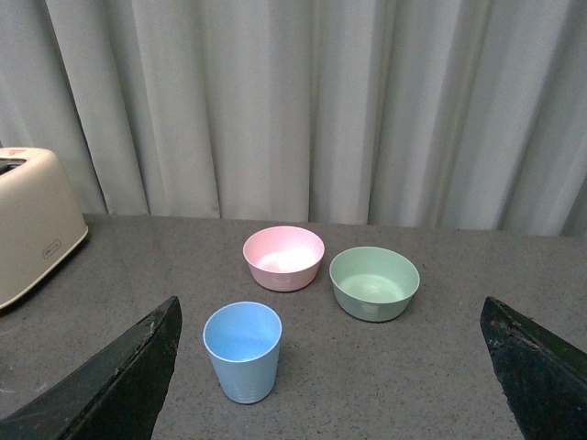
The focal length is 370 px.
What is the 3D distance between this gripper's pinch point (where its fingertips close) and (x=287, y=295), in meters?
0.428

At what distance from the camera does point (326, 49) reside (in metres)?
0.567

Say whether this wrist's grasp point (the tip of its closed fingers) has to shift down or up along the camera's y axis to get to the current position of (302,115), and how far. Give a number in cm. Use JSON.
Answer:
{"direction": "up", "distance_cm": 20.3}

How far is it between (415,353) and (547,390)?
386 millimetres

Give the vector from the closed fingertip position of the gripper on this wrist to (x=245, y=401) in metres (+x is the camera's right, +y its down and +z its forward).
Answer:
(-0.058, 0.160, 0.272)

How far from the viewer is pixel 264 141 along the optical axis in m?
0.626

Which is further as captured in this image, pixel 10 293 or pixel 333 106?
pixel 333 106

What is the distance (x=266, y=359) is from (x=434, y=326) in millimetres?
243

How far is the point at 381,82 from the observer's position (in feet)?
1.920

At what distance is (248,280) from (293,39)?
1.202ft

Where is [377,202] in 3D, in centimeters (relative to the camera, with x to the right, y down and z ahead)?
(16.3, -4.4, 71.4)

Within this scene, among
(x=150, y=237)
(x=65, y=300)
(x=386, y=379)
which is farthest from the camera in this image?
(x=150, y=237)

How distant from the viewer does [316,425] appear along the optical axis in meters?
0.358

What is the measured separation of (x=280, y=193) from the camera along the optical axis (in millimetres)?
678

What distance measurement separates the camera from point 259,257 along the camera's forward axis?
1.903 ft

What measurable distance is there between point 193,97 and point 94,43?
0.160 m

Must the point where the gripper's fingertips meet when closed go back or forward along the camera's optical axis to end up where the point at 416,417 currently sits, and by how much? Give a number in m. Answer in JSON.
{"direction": "forward", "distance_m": 0.264}

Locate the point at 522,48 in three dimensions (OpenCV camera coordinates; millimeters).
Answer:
(342, -264, 541)

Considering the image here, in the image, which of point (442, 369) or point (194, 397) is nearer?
point (194, 397)

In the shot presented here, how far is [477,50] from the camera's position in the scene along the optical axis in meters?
0.571

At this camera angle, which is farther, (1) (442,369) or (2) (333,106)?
(2) (333,106)

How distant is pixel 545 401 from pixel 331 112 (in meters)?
0.582

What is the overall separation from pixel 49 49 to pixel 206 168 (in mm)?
299

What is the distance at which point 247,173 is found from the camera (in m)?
0.666

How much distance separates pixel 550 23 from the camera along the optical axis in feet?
1.670

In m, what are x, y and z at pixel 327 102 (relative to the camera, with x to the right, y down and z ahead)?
(0.056, -0.204, 0.608)

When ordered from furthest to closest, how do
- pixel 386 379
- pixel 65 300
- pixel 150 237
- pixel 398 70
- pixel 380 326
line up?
pixel 150 237 → pixel 398 70 → pixel 65 300 → pixel 380 326 → pixel 386 379
